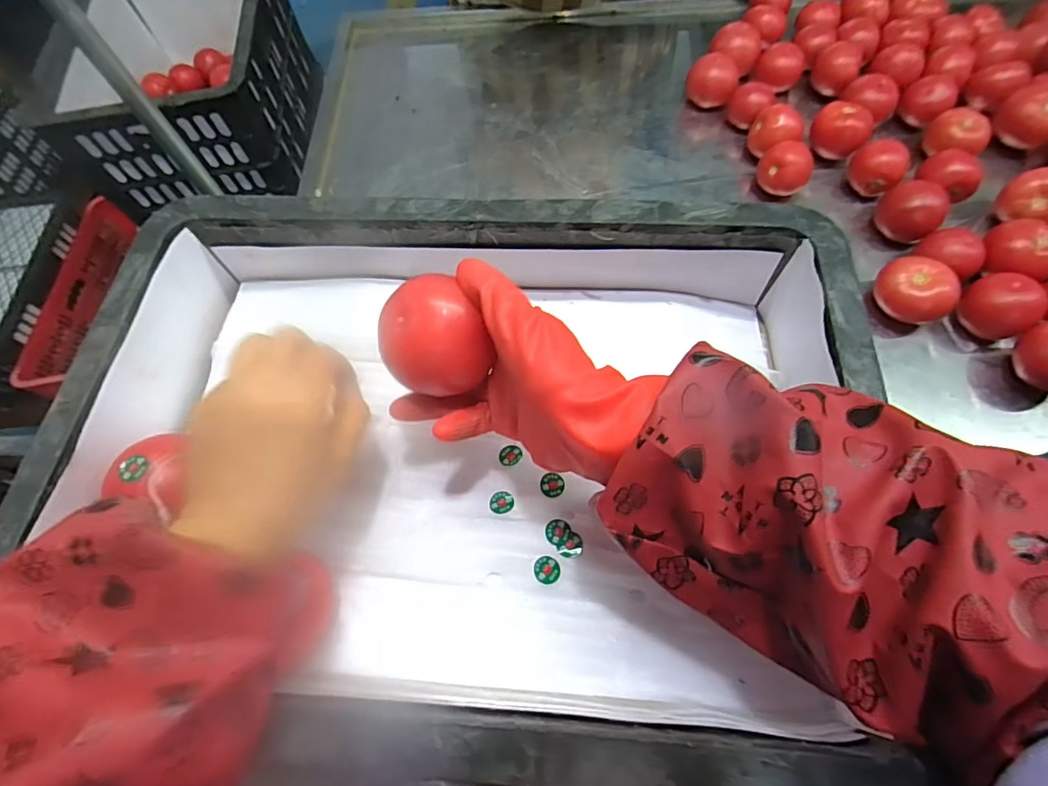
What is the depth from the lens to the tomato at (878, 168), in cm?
65.3
